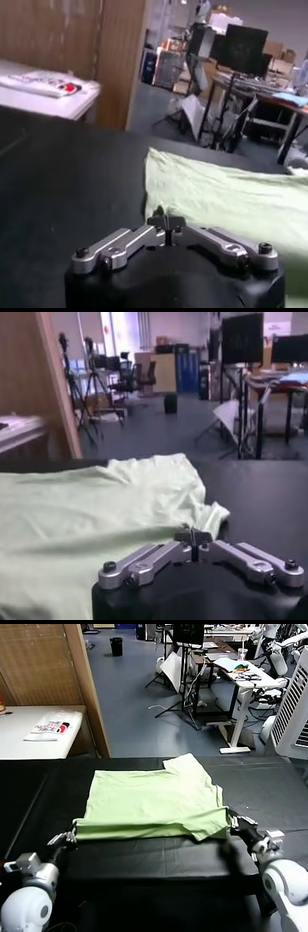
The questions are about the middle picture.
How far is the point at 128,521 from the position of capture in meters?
0.368

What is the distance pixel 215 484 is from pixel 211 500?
52mm

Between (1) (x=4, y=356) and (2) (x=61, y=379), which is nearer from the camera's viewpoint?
(2) (x=61, y=379)

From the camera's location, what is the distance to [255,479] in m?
0.466

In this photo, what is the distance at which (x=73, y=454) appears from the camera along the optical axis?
119.4 centimetres

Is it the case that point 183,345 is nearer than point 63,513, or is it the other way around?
point 63,513

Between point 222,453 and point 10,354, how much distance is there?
6.891 feet

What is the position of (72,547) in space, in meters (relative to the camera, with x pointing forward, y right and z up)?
(0.336, -0.096, -0.097)

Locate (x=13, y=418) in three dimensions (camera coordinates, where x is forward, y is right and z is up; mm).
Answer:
(1155, -557, 188)

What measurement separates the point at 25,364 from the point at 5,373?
11.5cm

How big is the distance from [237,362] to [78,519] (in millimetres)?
1959

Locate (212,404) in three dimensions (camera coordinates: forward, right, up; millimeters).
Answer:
(5581, 1198, 1255)

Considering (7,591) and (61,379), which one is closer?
(7,591)

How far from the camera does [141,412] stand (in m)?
5.446

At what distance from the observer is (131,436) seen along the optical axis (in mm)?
3901

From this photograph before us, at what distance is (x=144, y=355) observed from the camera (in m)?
6.625

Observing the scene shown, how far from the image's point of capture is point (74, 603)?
26.0 centimetres

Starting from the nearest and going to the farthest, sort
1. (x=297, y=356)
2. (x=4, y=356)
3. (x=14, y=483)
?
(x=14, y=483)
(x=4, y=356)
(x=297, y=356)

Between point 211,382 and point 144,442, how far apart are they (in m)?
3.197

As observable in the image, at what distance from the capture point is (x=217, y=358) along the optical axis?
2.828 meters

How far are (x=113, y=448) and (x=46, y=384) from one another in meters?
1.999

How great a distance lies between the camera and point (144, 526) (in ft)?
1.113

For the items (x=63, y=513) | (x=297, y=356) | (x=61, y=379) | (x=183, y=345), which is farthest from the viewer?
(x=183, y=345)
